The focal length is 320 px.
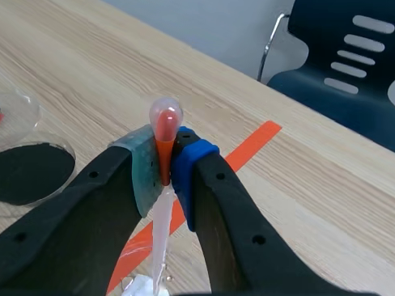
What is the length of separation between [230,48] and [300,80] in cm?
26.7

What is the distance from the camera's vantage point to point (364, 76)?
3.176ft

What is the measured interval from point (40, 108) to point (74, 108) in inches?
1.47

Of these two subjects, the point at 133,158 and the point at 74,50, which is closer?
the point at 133,158

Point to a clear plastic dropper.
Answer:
(163, 216)

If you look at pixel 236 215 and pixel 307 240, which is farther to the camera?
pixel 307 240

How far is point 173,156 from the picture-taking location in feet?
0.385

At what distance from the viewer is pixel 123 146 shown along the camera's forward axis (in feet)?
0.333

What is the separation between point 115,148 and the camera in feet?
0.332

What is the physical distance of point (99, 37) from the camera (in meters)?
0.487

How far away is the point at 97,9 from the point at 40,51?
174mm

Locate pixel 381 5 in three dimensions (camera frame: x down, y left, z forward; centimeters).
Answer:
(-37.6, -48.5, 81.1)

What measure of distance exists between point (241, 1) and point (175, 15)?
0.225m

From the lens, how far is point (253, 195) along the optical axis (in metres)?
0.310

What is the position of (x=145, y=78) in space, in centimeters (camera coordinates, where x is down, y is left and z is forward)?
(-9.3, 7.0, 42.3)

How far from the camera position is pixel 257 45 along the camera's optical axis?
3.474 ft

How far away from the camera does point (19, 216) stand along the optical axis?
26.0 cm

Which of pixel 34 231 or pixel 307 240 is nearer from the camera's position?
pixel 34 231
